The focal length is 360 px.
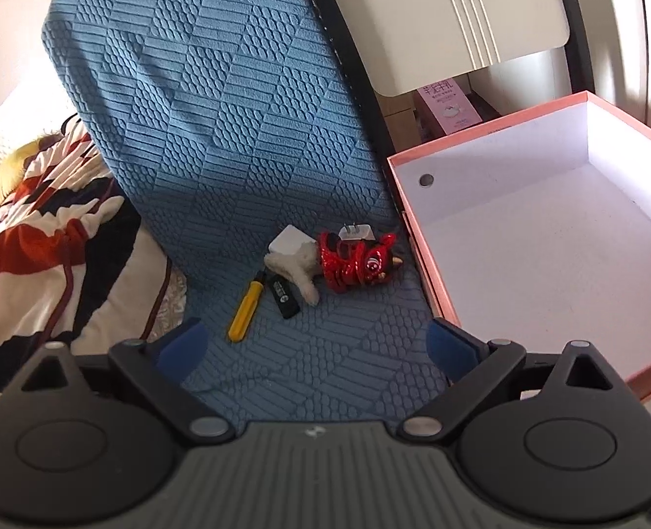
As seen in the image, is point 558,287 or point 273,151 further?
point 273,151

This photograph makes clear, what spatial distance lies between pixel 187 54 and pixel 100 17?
0.144 metres

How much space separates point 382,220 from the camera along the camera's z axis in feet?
1.602

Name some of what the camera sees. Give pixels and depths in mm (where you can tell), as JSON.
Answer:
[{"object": "pink box", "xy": [414, 221]}, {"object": "red figurine", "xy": [355, 260], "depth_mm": 415}]

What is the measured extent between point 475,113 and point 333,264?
103.7 cm

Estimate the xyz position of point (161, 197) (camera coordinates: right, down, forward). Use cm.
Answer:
(-23.6, -9.3, 47.9)

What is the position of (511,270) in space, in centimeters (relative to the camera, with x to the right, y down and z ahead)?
(21.0, 1.1, 37.3)

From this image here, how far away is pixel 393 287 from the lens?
1.406ft

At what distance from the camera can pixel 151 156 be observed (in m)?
0.441

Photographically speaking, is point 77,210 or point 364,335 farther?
point 77,210

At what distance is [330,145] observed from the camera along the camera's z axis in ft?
1.405

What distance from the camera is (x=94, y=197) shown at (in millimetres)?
524

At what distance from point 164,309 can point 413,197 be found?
389 mm

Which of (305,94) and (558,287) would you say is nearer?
(558,287)

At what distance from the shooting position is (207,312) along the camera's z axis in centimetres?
52.2

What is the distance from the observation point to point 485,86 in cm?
117.0

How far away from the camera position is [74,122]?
3.715 feet

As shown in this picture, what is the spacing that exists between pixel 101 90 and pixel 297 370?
441 millimetres
